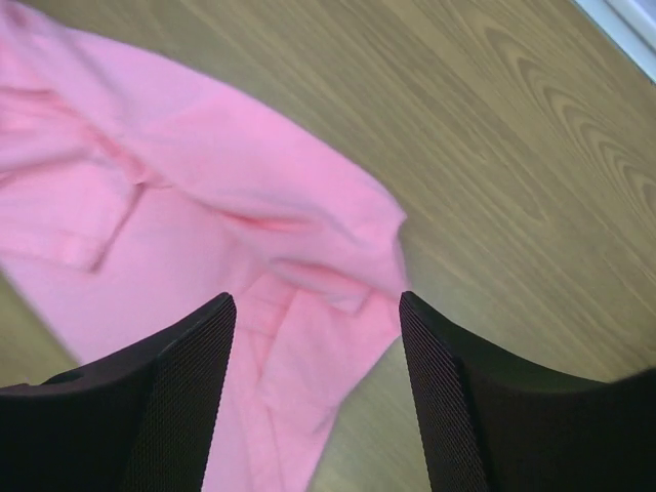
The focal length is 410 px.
Distance from the claw tips to the cloth at (205,205) is estimated at 19.0 cm.
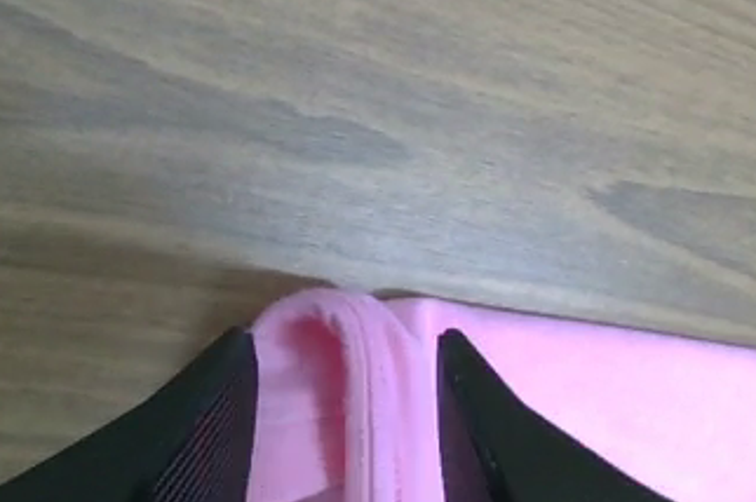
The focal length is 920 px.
Distance from the claw tips to the shirt at (750,423) is estimated at 14.9 cm.
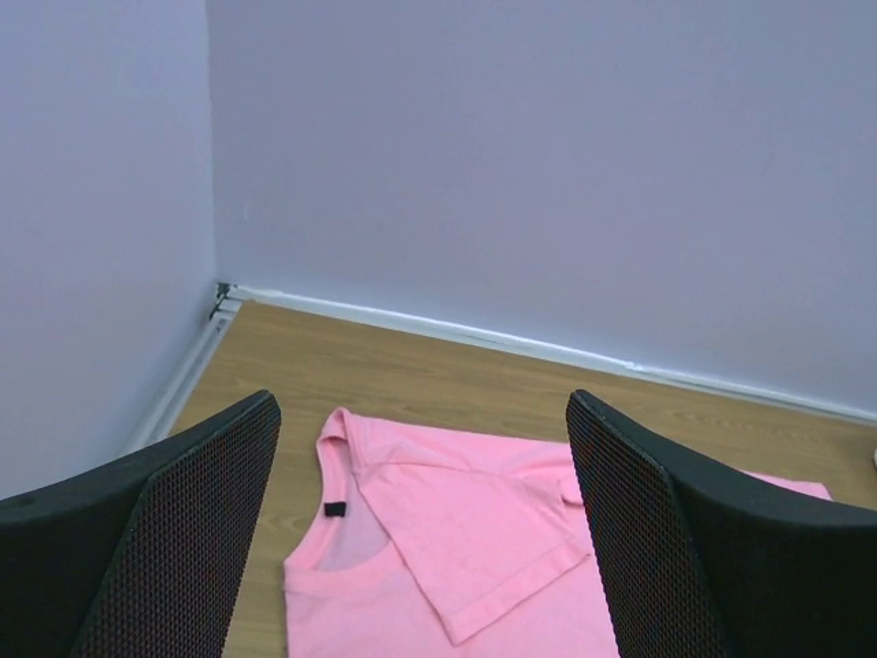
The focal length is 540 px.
Distance from the claw tips to the folded sleeve at (466,528) is estimated at 40.8 cm.
